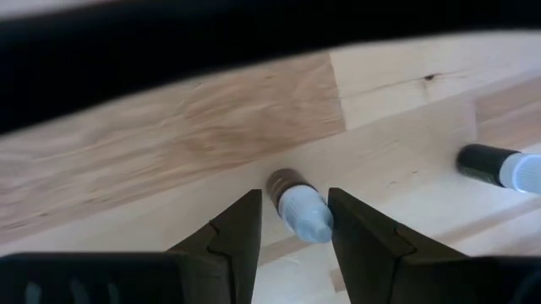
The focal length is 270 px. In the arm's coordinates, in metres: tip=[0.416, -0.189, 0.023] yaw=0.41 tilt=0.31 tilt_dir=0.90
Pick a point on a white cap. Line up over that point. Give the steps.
White cap: pixel (521, 167)
Spot straight below the gripper: (297, 202)
Error right in the picture ≈ 0.102 m
Error up in the picture ≈ 0.009 m
Picture right, in the arm's axes = (cos(yaw), sin(yaw)) = (cos(0.41), sin(0.41)) = (0.917, 0.399)
Picture up, in the arm's axes = (-sin(yaw), cos(yaw)) = (-0.399, 0.917)
Move = error right × picture right + error up × picture up = 0.102 × (0.917, 0.399) + 0.009 × (-0.399, 0.917) = (0.090, 0.049) m
Target = tip + move = (0.416, -0.189) + (0.090, 0.049) = (0.506, -0.140) m
Distance to move = √(0.090² + 0.049²) = 0.102 m
Lined up already (within 0.02 m)? 0.102 ≥ 0.02, so no
